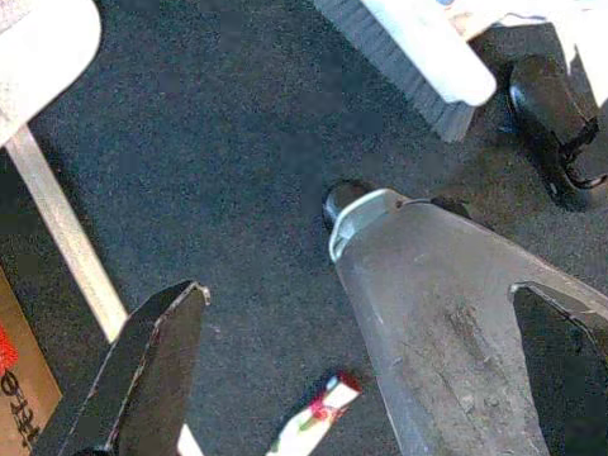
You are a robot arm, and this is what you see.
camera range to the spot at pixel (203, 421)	0.647 meters
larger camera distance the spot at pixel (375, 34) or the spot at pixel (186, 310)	the spot at pixel (375, 34)
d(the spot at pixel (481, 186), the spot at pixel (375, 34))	0.215 meters
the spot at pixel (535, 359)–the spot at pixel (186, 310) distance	0.067 meters
